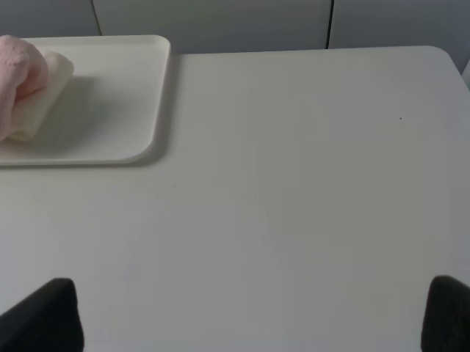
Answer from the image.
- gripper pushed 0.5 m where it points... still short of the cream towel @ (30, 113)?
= No.
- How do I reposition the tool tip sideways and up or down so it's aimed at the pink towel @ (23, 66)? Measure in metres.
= left by 0.206 and up by 0.001
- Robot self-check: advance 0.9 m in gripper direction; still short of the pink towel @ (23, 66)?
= No.
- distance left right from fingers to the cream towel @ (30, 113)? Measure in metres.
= left by 0.213
